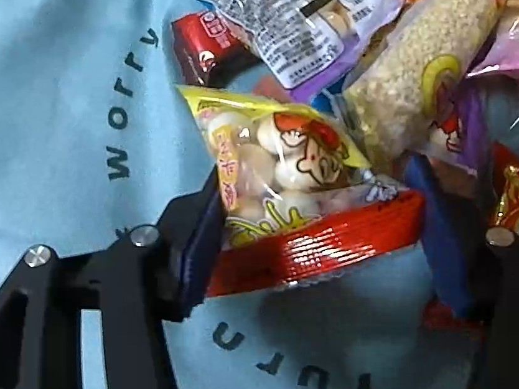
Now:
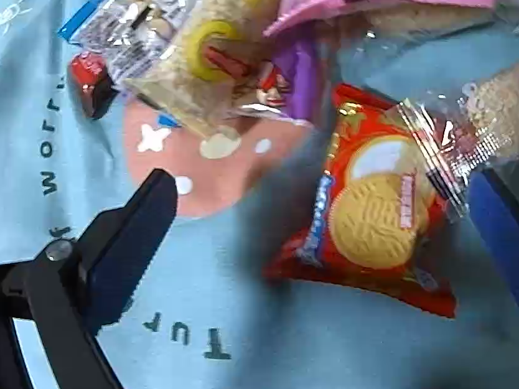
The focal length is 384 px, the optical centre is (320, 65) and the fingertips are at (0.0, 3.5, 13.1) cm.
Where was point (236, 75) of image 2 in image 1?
[438, 113]
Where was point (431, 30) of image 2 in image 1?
out of view
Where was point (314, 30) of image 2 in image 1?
[480, 79]
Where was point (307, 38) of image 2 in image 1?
[477, 85]
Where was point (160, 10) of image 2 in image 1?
[339, 4]
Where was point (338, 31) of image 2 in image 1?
[497, 86]
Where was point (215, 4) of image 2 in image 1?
[448, 36]
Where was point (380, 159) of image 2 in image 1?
out of view
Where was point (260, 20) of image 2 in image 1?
[469, 63]
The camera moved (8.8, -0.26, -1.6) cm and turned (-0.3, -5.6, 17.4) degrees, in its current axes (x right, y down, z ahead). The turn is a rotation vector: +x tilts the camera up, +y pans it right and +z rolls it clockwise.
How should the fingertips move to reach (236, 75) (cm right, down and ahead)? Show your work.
Same point in image 1: (438, 113)
Lens distortion: small
With the camera's turn undone = (438, 113) rotated by (0.3, 5.6, -17.4) degrees = (489, 68)
Disparity in x = 489 − 236 = 253 px
Pixels from centre = 489 − 320 = 169 px
Depth = (focal length × move right − pixels from centre × move ahead) / disparity = (384 × 8.8 − 169 × (-1.6)) / 253 = (3379.2 − (-270.4)) / 253 = 3649.6 / 253 = 14.4 cm
Right of the camera = (x − centre x) × depth / focal length = (236 − 320) × 14.4 / 384 = -3.2 cm
Down from the camera = (y − centre y) × depth / focal length = (75 − 65) × 14.4 / 384 = 0.4 cm
From the fingertips = (right, down, depth) − fingertips = (-3.2, 0.4, 14.4) − (0.0, 3.5, 13.1) = (-3.2, -3.1, 1.3) cm
Between the fingers? no
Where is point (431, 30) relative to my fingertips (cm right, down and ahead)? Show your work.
Same point in image 1: out of view, so can't triangulate
Estimated depth ≈ 16.6 cm
Right of the camera = (x − centre x) × depth / focal length = (431 − 320) × 16.6 / 384 = 4.8 cm
Down from the camera = (y − centre y) × depth / focal length = (30 − 65) × 16.6 / 384 = -1.5 cm
From the fingertips = (right, down, depth) − fingertips = (4.8, -1.5, 16.6) − (0.0, 3.5, 13.1) = (4.8, -5.0, 3.5) cm
Between the fingers? no
